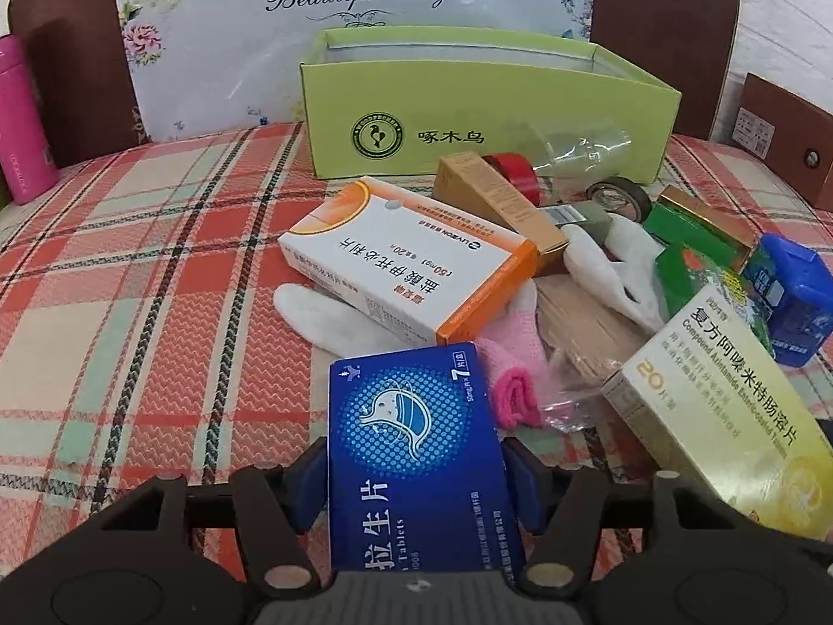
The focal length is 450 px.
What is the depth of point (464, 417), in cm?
13.7
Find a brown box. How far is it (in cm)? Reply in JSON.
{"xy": [469, 183], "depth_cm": 21.9}
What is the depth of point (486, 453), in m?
0.129
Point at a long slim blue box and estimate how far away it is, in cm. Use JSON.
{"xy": [418, 497], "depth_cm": 12.2}
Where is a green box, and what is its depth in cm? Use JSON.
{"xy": [395, 100], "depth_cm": 25.8}
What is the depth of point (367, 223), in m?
0.213
